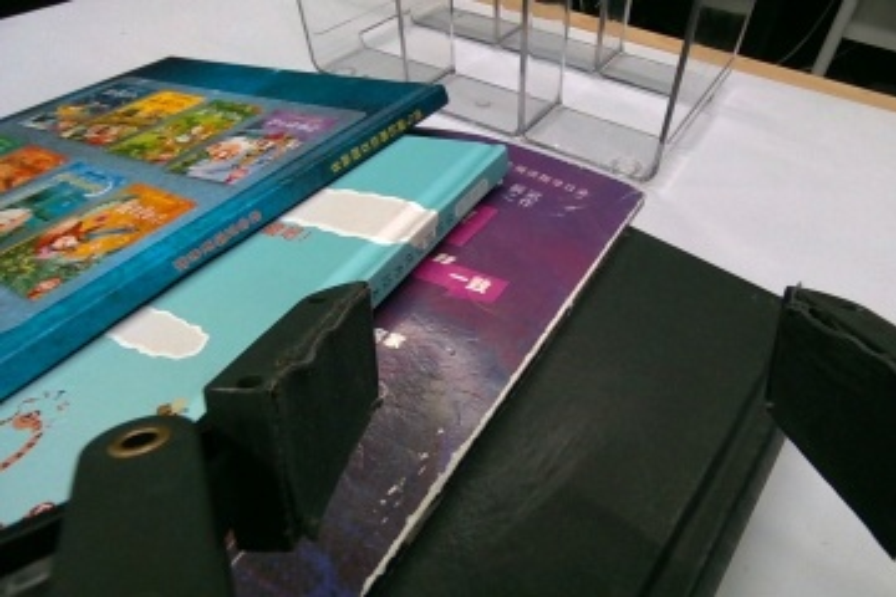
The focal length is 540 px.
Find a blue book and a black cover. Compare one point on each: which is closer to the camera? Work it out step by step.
Blue book: pixel (362, 232), depth: about 16.2 cm
Black cover: pixel (606, 483), depth: about 13.3 cm
Comparison: 13.3 < 16.2
Closer to the camera: black cover
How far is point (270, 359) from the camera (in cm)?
7.1
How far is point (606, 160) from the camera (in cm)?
29.1
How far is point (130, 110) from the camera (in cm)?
23.3
